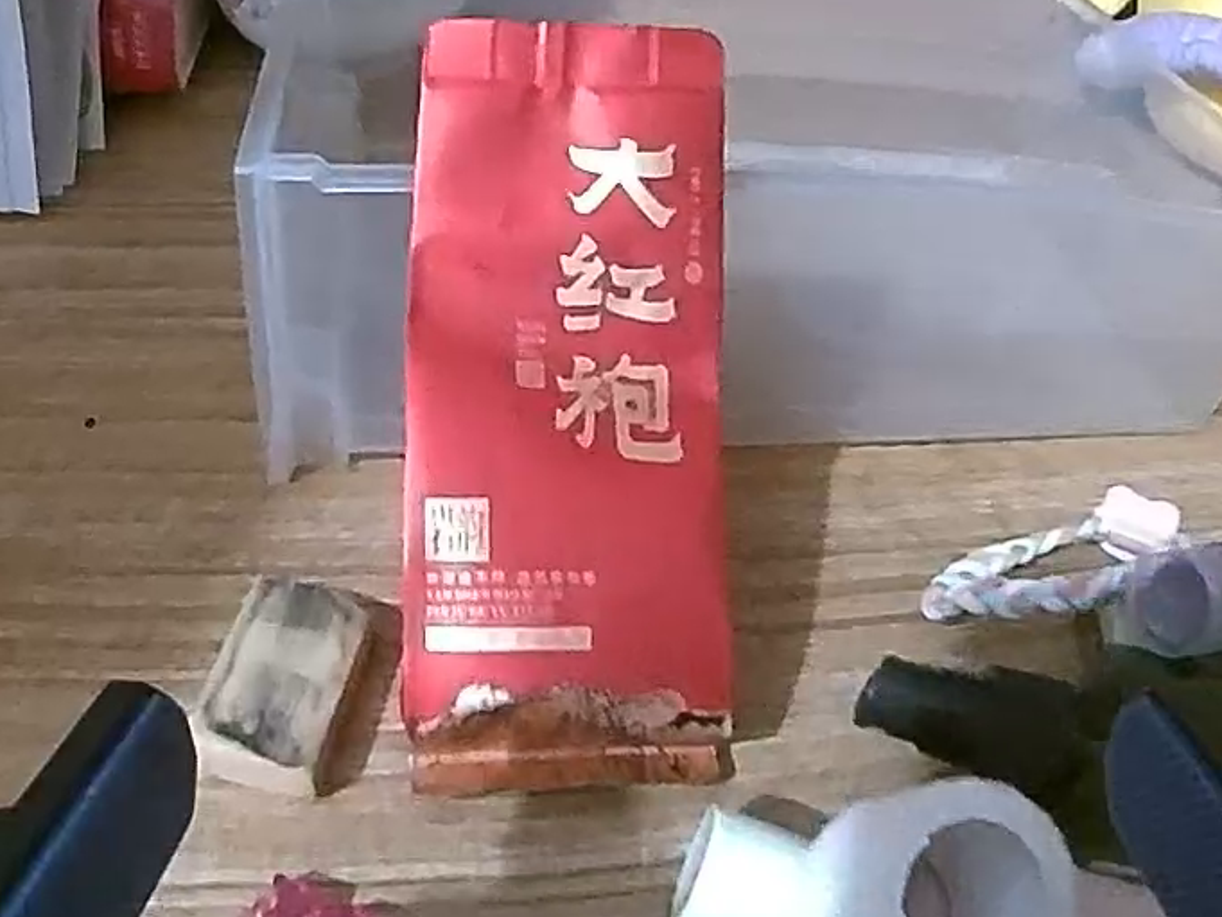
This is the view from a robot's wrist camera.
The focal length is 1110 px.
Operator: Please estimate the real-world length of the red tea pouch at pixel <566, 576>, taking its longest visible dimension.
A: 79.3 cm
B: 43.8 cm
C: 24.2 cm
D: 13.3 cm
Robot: D
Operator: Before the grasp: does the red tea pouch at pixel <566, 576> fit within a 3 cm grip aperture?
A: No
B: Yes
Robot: A
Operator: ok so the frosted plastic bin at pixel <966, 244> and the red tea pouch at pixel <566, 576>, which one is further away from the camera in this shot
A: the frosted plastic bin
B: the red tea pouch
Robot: A
